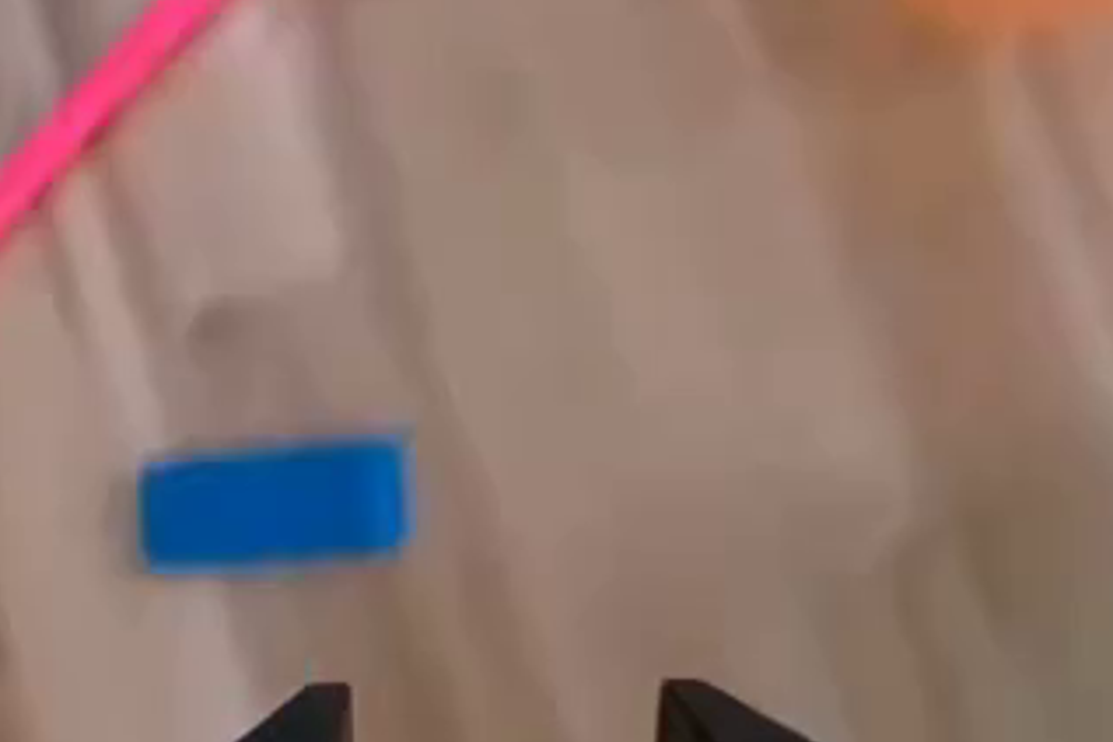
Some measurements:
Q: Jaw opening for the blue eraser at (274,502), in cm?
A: Approximately 2.4 cm
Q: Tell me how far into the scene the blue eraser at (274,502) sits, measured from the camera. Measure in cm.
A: Approximately 21.6 cm
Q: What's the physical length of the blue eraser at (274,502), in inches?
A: Approximately 2.1 in
